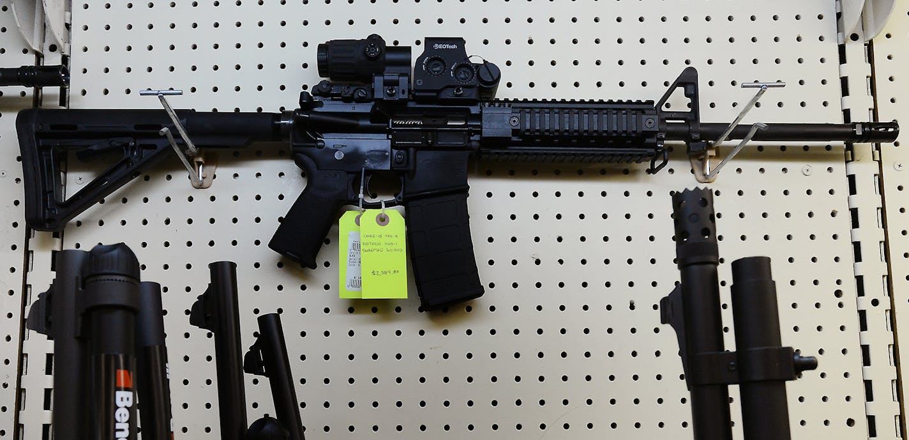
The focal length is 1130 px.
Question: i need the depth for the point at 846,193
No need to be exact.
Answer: Its depth is about 115 cm.

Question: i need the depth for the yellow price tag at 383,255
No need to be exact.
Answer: Its depth is about 110 cm.

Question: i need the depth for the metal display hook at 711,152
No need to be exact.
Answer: Its depth is about 115 cm.

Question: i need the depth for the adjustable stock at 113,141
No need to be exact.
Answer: Its depth is about 111 cm.

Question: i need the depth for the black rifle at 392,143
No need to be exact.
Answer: Its depth is about 112 cm.

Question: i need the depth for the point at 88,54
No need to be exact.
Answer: Its depth is about 118 cm.

